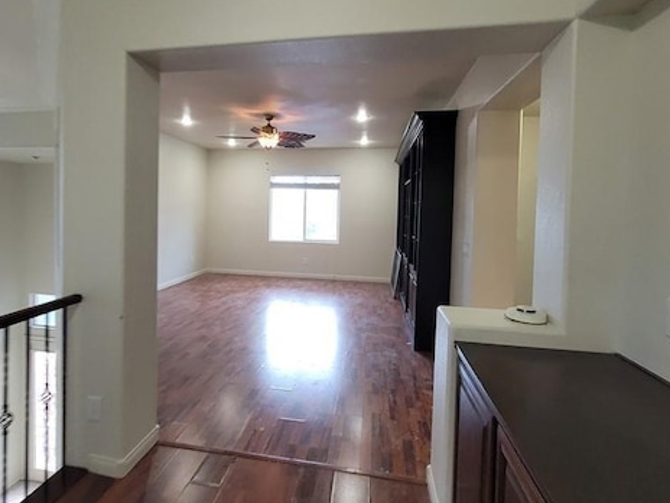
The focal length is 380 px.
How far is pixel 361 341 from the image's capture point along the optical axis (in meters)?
4.42

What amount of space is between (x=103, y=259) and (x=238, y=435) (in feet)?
4.57

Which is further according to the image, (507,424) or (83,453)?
(83,453)

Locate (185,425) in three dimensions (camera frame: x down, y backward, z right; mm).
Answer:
(1147, -2512, -1011)

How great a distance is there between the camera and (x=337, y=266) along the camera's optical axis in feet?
26.2

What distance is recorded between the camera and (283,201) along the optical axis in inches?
316

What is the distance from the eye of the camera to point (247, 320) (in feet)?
16.3

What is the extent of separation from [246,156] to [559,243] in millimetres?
7077

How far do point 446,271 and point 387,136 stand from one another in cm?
313

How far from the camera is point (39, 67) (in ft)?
8.79

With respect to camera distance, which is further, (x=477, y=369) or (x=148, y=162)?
(x=148, y=162)

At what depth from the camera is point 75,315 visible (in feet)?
6.40

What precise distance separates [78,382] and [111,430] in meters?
0.32

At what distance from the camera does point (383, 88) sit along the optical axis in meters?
3.81

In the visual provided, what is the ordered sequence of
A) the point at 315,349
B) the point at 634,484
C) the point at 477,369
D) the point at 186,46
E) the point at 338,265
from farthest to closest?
the point at 338,265, the point at 315,349, the point at 186,46, the point at 477,369, the point at 634,484

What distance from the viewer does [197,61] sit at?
1953mm

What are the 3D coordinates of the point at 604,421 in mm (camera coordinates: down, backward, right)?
(467, -1189, 742)

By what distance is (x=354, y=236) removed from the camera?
7.87 m

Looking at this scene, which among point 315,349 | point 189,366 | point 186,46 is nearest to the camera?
point 186,46

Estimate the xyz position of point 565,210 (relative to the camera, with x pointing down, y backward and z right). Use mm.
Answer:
(-186, -1712, 966)

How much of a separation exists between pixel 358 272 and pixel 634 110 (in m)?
6.47

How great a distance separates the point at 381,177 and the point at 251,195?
2794 millimetres

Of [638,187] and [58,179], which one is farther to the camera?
[58,179]
